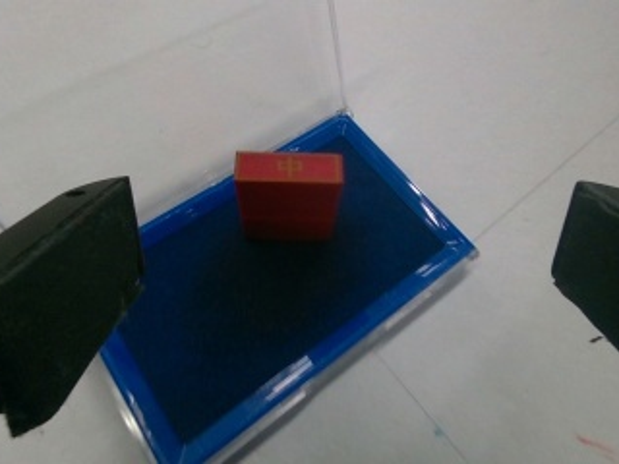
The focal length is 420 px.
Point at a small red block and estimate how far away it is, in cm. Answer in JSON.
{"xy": [289, 196], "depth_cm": 13.7}
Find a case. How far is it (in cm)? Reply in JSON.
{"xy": [364, 327], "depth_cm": 14.7}
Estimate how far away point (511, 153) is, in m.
0.205
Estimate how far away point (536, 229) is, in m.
0.187
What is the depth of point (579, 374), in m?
0.160
